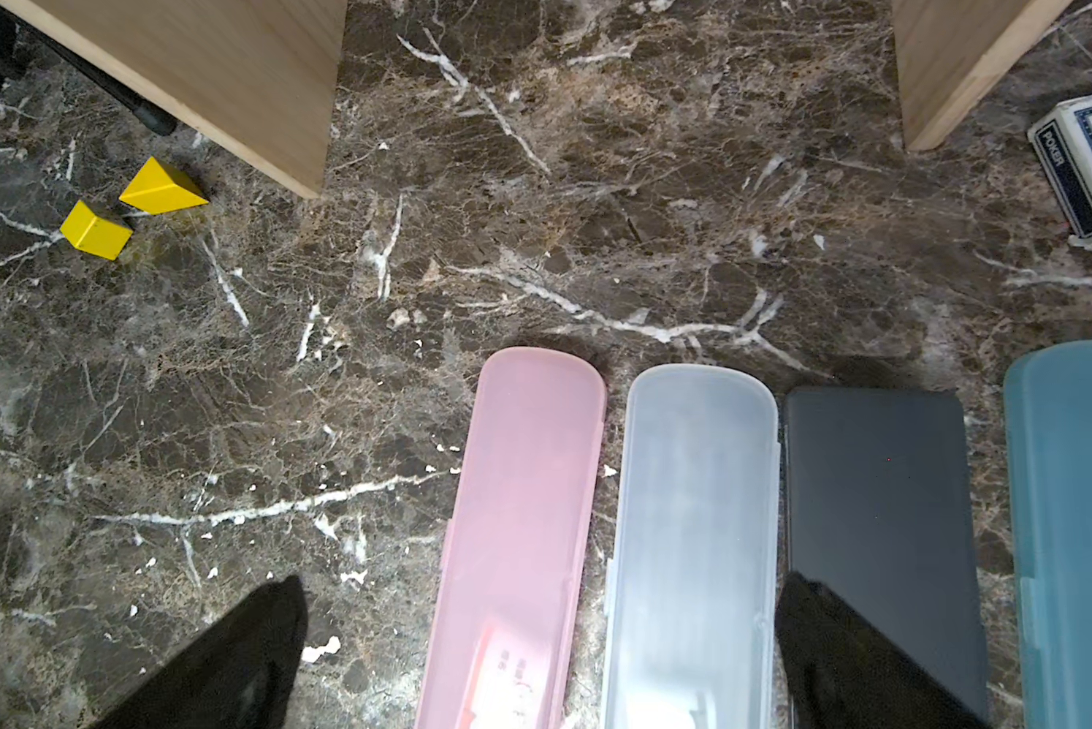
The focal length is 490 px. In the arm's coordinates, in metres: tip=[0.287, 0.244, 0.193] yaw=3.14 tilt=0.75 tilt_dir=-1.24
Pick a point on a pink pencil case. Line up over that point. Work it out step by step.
Pink pencil case: pixel (519, 526)
Where the gripper would land: (634, 505)
Error right in the picture: about -0.060 m
Error up in the picture: about -0.011 m
Picture right, in the arm's axes = (cos(yaw), sin(yaw)) = (cos(3.14), sin(3.14)) = (-1.000, 0.002)
Picture up, in the arm's axes = (-sin(yaw), cos(yaw)) = (-0.002, -1.000)
Move = error right * picture right + error up * picture up = -0.060 * (-1.000, 0.002) + (-0.011) * (-0.002, -1.000) = (0.060, 0.011) m
Target = tip + move = (0.287, 0.244) + (0.060, 0.011) = (0.347, 0.255) m
Length of the move = sqrt(0.060^2 + 0.011^2) = 0.061 m
Lined up before the move (within 0.02 m)? 0.061 >= 0.02, so no
